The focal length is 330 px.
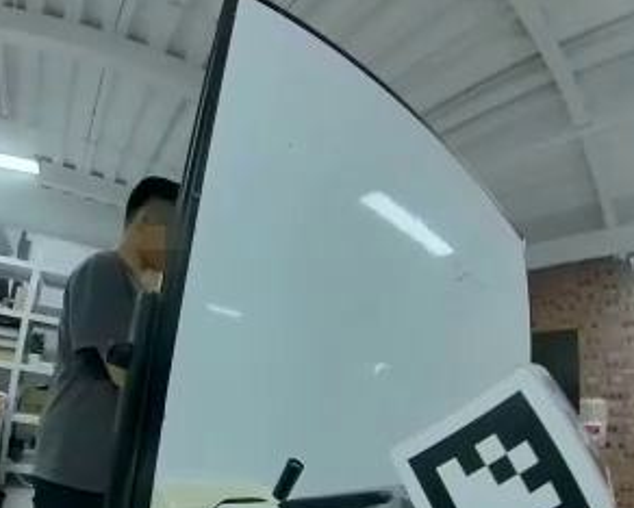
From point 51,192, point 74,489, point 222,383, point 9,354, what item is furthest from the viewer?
point 51,192

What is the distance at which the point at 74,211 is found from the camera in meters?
2.80

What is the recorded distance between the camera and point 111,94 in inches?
78.96

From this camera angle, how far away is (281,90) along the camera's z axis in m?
0.49

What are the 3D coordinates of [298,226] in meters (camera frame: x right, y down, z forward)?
(-0.022, -0.034, 0.422)

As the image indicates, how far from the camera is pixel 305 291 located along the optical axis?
399 millimetres

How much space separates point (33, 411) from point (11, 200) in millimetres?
2208

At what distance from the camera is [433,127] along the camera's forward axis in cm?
232.3

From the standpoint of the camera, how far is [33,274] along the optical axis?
199.7 centimetres

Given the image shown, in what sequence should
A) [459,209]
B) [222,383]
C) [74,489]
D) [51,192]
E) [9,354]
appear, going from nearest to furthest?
1. [222,383]
2. [74,489]
3. [459,209]
4. [9,354]
5. [51,192]

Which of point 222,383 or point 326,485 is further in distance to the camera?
point 326,485

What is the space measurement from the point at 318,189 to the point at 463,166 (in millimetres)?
636

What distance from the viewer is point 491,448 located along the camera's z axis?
113 mm

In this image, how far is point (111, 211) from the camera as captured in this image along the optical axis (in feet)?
9.63

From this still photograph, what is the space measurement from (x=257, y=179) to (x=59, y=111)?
2.61m

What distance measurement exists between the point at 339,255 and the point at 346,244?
0.078 ft

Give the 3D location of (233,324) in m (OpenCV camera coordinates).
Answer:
(-0.082, 0.069, 0.317)

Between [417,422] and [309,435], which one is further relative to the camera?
[417,422]

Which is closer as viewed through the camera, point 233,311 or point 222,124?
point 233,311

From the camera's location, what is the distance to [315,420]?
14.12 inches

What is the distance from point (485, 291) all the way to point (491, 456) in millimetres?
798

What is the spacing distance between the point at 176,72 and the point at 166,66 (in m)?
0.07

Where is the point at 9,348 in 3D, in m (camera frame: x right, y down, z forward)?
(-2.234, 0.564, 1.651)
